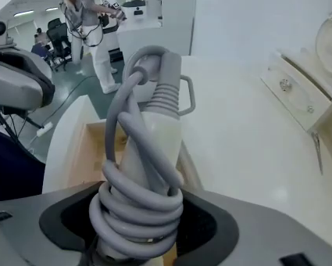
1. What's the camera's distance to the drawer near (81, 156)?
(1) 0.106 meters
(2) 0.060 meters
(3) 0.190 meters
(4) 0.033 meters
(3) 0.190 meters
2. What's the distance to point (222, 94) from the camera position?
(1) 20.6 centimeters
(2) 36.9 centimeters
(1) 20.6 centimeters
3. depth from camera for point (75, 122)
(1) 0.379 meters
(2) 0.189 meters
(2) 0.189 meters
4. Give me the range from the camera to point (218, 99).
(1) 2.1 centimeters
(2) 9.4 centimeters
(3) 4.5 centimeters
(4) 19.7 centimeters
(4) 19.7 centimeters
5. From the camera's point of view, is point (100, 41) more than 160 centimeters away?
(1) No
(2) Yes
(1) No
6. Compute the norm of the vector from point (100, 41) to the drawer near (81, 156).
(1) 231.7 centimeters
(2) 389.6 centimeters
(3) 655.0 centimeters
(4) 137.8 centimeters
(4) 137.8 centimeters
